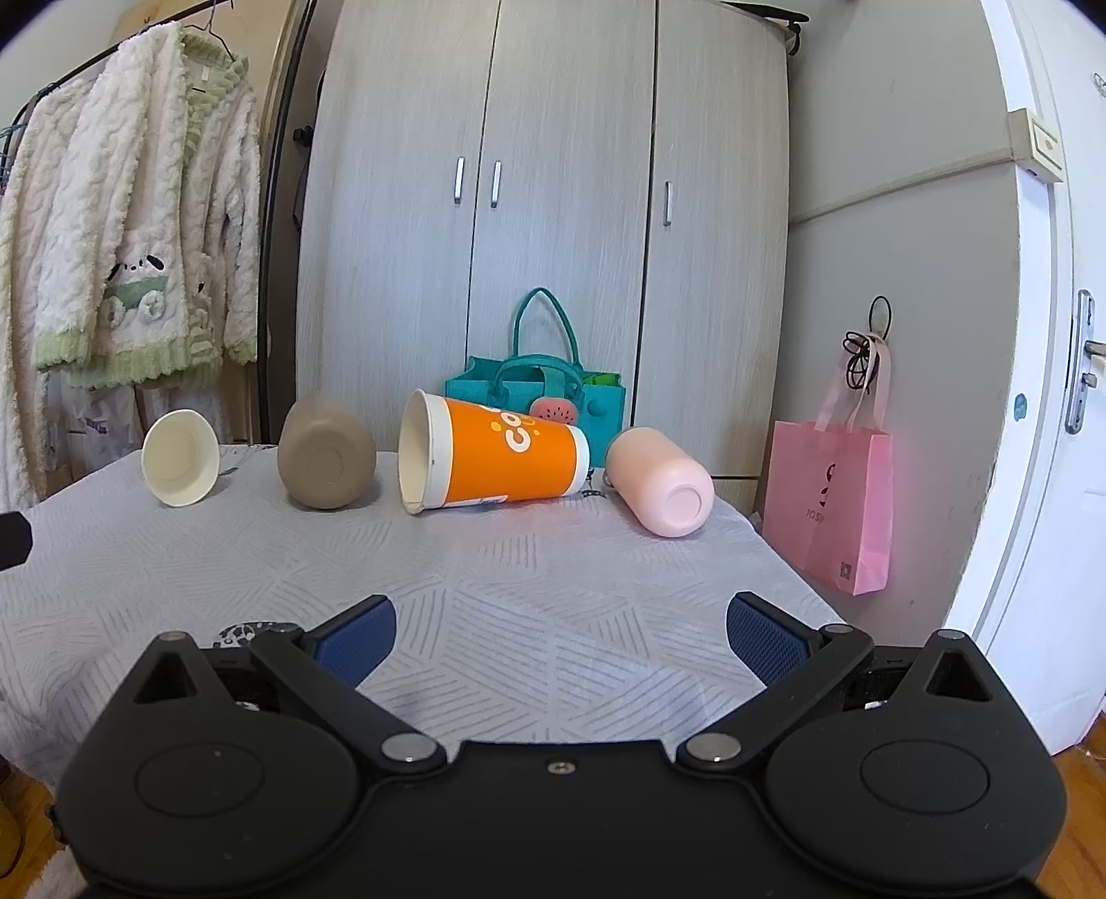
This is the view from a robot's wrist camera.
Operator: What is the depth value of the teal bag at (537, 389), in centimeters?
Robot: 81.4 cm
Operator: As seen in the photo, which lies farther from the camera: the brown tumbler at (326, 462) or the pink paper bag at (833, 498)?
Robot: the pink paper bag
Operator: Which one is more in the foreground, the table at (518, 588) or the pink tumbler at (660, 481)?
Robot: the table
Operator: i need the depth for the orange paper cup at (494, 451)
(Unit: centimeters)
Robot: 35.3 cm
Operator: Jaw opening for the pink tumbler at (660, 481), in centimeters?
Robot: 5.6 cm
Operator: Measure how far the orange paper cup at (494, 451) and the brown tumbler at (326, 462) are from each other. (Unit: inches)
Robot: 4.7 in
